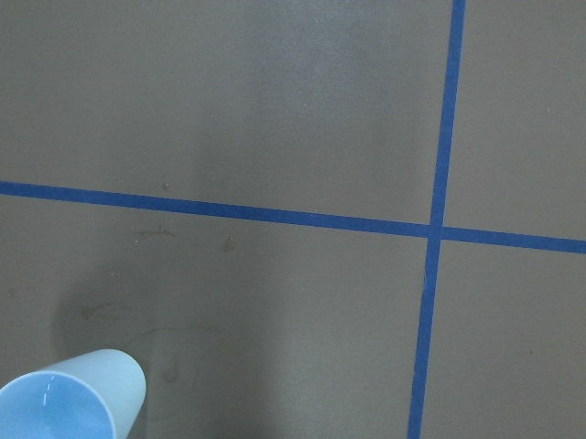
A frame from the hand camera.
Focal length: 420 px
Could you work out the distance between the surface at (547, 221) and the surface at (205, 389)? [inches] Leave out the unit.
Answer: 11.4
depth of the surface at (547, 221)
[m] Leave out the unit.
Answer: 0.324
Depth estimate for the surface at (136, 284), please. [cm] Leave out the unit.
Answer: 31.4
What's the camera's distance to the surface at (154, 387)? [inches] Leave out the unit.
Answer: 12.4
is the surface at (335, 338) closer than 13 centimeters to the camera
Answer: no
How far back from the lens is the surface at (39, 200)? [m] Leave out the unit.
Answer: 0.313
